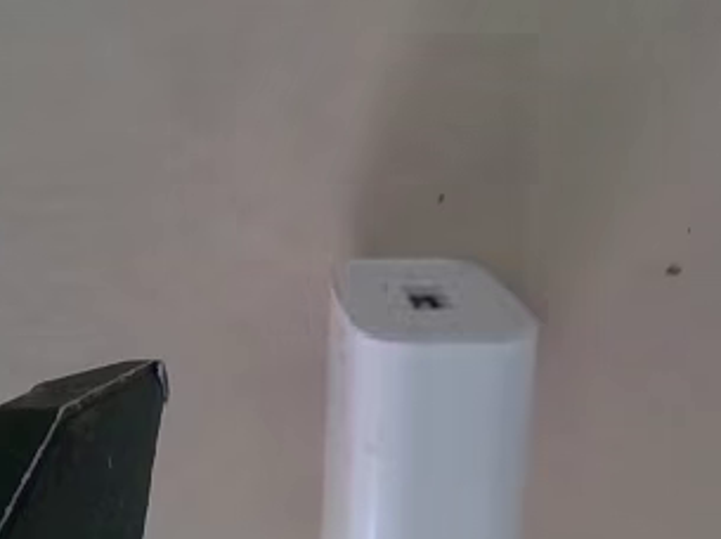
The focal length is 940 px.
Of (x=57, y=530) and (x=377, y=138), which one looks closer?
(x=57, y=530)

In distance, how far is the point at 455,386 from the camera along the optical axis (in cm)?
11.3

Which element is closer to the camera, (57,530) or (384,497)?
(57,530)

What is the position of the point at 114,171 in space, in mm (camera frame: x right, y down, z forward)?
(-35, -14, 136)

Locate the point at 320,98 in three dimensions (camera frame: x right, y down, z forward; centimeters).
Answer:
(-0.6, -2.5, 13.9)

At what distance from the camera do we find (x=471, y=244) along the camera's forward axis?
0.484 feet

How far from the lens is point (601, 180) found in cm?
14.8

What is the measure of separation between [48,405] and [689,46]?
11.1cm

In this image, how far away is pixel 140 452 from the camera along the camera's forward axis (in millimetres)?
101

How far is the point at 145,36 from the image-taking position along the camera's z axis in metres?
0.132

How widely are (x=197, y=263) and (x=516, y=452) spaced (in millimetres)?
55

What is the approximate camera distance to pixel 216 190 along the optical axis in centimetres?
13.9

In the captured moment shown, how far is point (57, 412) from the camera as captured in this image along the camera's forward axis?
0.077m

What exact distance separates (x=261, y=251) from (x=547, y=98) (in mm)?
50

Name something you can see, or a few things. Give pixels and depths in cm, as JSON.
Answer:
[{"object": "white charger", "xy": [429, 452], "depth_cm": 11.6}]

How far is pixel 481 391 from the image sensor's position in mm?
113

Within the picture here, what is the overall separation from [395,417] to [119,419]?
0.036m

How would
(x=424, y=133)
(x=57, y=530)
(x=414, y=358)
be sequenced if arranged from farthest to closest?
1. (x=424, y=133)
2. (x=414, y=358)
3. (x=57, y=530)
